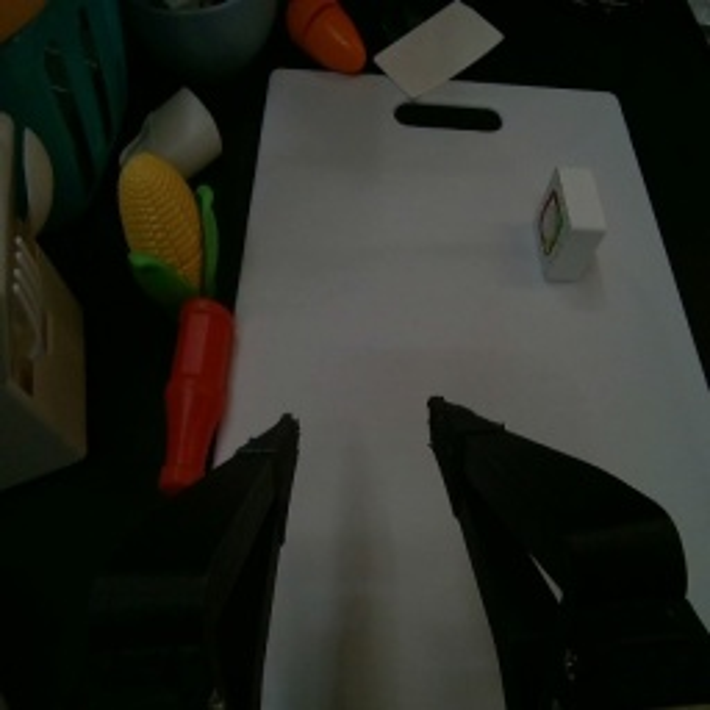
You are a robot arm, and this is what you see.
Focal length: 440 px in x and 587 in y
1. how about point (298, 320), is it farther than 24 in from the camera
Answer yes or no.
no
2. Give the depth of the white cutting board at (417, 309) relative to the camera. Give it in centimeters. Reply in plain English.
The camera is separated from the white cutting board at (417, 309) by 25.1 cm.
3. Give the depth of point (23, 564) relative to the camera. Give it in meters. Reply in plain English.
Point (23, 564) appears at a camera distance of 0.197 m.
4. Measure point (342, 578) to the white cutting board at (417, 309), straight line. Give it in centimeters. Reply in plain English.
The straight-line distance between point (342, 578) and the white cutting board at (417, 309) is 11.8 cm.
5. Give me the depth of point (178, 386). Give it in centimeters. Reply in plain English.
From where the picture was taken, point (178, 386) is about 20.3 cm away.
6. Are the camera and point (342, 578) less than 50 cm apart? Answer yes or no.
yes
